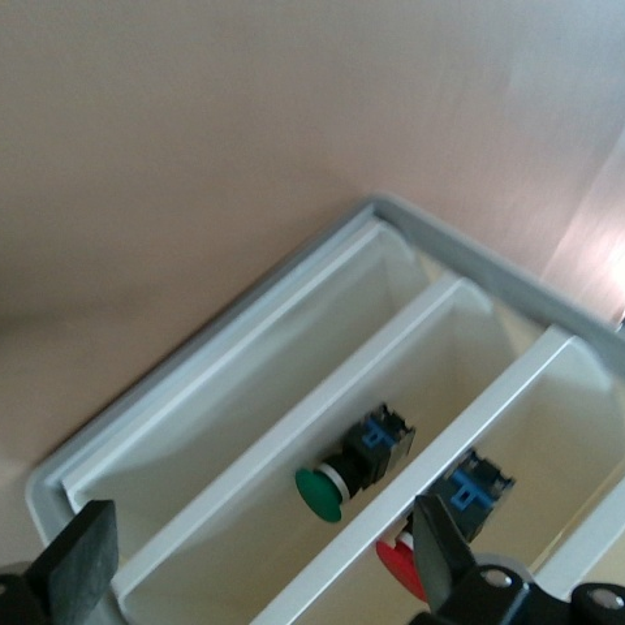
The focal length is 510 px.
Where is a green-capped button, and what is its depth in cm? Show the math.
Location: (330, 491)
Edges: (301, 469), (339, 519)
Span in pixels = sqrt((339 - 301)^2 + (519 - 469)^2) = 63 px
Real span ≈ 3.9 cm
Distance = focal length * real span / span in pixels = 510 * 3.9 / 63 = 31.6 cm
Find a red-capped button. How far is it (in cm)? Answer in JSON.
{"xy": [399, 563], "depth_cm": 25.3}
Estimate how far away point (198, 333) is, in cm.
31.5
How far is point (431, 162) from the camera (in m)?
0.360
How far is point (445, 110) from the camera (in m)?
0.335
